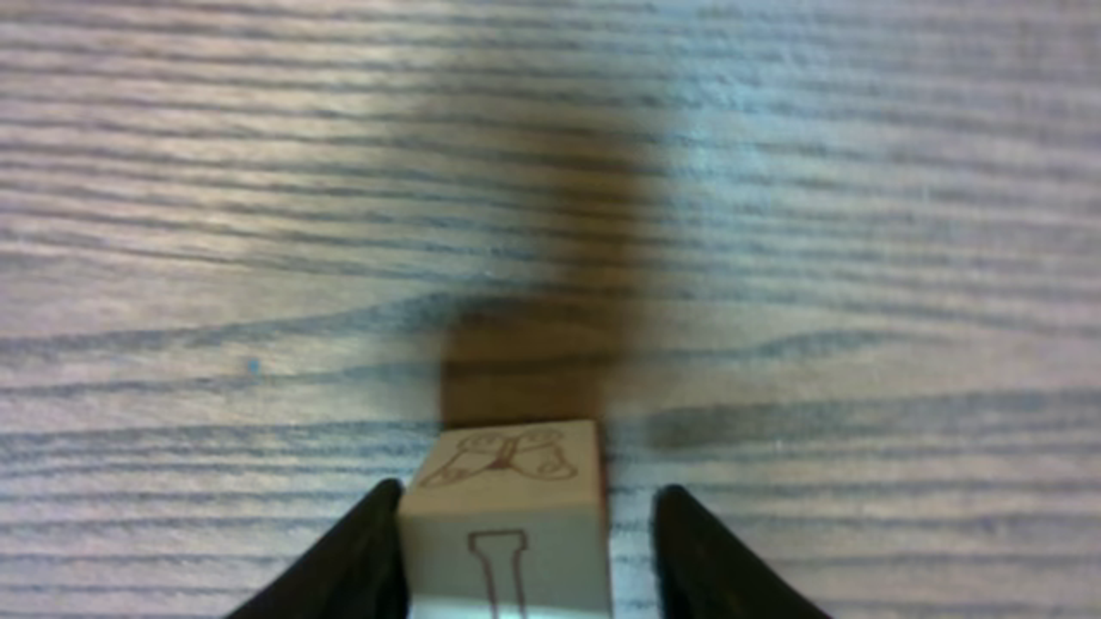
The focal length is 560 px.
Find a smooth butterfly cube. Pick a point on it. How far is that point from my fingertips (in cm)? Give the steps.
Where the fingertips would meet: pixel (544, 512), depth ~ 9.5 cm
Smooth butterfly cube: pixel (503, 523), depth ~ 7.9 cm
Ahead = object depth - fingertip depth = 7.9 - 9.5 = -1.6 cm
Right of the fingertips ~ -0.6 cm
Down from the fingertips ~ -0.4 cm
Total distance = sqrt(ahead**2 + right**2 + down**2) = sqrt((-1.6)**2 + (-0.6)**2 + (-0.4)**2) = 1.8 cm
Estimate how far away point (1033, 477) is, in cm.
10.5
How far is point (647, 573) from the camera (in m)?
0.12
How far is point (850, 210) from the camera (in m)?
0.10
